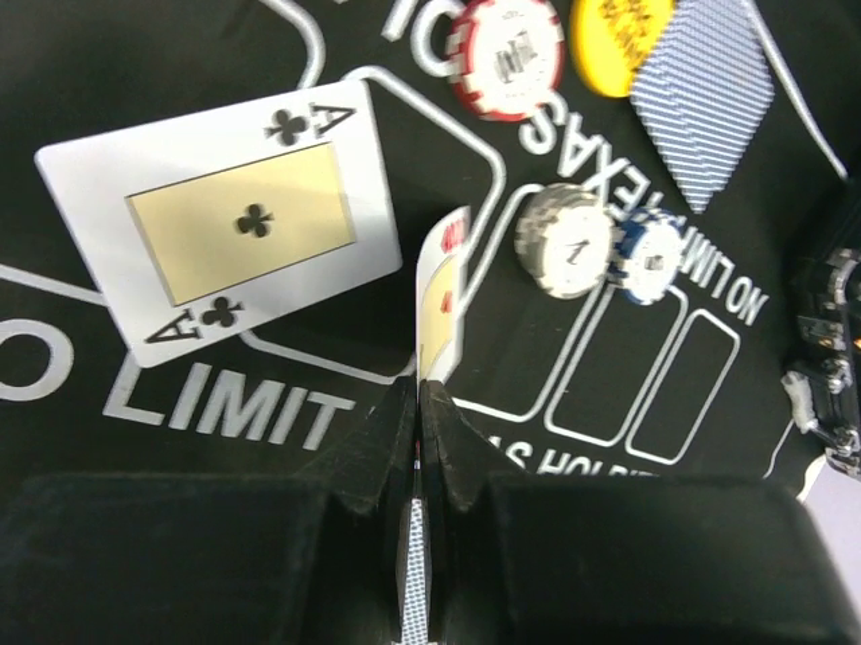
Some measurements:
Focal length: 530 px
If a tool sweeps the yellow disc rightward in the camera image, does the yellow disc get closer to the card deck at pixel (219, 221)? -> No
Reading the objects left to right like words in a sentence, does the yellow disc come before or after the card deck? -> After
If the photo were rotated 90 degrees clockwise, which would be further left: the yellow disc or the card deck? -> The card deck
